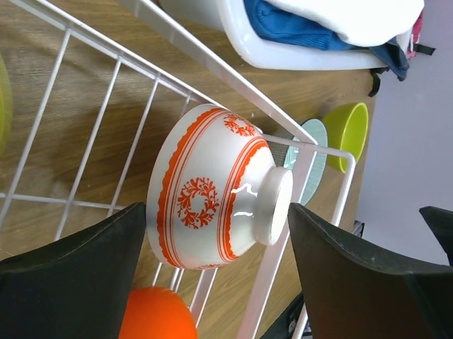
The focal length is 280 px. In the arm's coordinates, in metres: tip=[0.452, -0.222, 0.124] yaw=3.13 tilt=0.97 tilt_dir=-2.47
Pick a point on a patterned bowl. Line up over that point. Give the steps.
Patterned bowl: pixel (219, 194)
Where the gripper would land: (216, 207)
Error right in the picture ≈ -0.007 m
Error up in the picture ≈ 0.013 m
Picture right, in the arm's axes = (cos(yaw), sin(yaw)) = (cos(3.13), sin(3.13)) = (-1.000, 0.012)
Picture up, in the arm's axes = (-sin(yaw), cos(yaw)) = (-0.012, -1.000)
Move = error right × picture right + error up × picture up = -0.007 × (-1.000, 0.012) + 0.013 × (-0.012, -1.000) = (0.007, -0.013) m
Goal = tip + move = (0.452, -0.222) + (0.007, -0.013) = (0.459, -0.235) m
Length of the move = √(0.007² + (-0.013)²) = 0.015 m
Lined up already (within 0.02 m)? 0.015 < 0.02, so yes
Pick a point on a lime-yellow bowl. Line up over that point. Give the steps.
Lime-yellow bowl: pixel (347, 123)
Where the gripper would land: (216, 207)
Error right in the picture ≈ 0.306 m
Error up in the picture ≈ 0.007 m
Picture right, in the arm's axes = (cos(yaw), sin(yaw)) = (cos(3.13), sin(3.13)) = (-1.000, 0.012)
Picture up, in the arm's axes = (-sin(yaw), cos(yaw)) = (-0.012, -1.000)
Move = error right × picture right + error up × picture up = 0.306 × (-1.000, 0.012) + 0.007 × (-0.012, -1.000) = (-0.306, -0.003) m
Goal = tip + move = (0.452, -0.222) + (-0.306, -0.003) = (0.146, -0.225) m
Length of the move = √((-0.306)² + (-0.003)²) = 0.306 m
Lined up already (within 0.02 m)? 0.306 ≥ 0.02, so no
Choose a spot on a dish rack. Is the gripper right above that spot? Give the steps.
Dish rack: pixel (253, 311)
Where the gripper would land: (216, 207)
Error right in the picture ≈ 0.041 m
Error up in the picture ≈ -0.105 m
Picture right, in the arm's axes = (cos(yaw), sin(yaw)) = (cos(3.13), sin(3.13)) = (-1.000, 0.012)
Picture up, in the arm's axes = (-sin(yaw), cos(yaw)) = (-0.012, -1.000)
Move = error right × picture right + error up × picture up = 0.041 × (-1.000, 0.012) + (-0.105) × (-0.012, -1.000) = (-0.040, 0.105) m
Goal = tip + move = (0.452, -0.222) + (-0.040, 0.105) = (0.412, -0.117) m
Length of the move = √((-0.040)² + 0.105²) = 0.112 m
Lined up (within 0.02 m)? 0.112 ≥ 0.02, so no
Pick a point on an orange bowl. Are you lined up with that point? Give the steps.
Orange bowl: pixel (158, 314)
Where the gripper would land: (216, 207)
Error right in the picture ≈ -0.020 m
Error up in the picture ≈ -0.085 m
Picture right, in the arm's axes = (cos(yaw), sin(yaw)) = (cos(3.13), sin(3.13)) = (-1.000, 0.012)
Picture up, in the arm's axes = (-sin(yaw), cos(yaw)) = (-0.012, -1.000)
Move = error right × picture right + error up × picture up = -0.020 × (-1.000, 0.012) + (-0.085) × (-0.012, -1.000) = (0.021, 0.085) m
Goal = tip + move = (0.452, -0.222) + (0.021, 0.085) = (0.473, -0.137) m
Length of the move = √(0.021² + 0.085²) = 0.088 m
Lined up (within 0.02 m)? 0.088 ≥ 0.02, so no
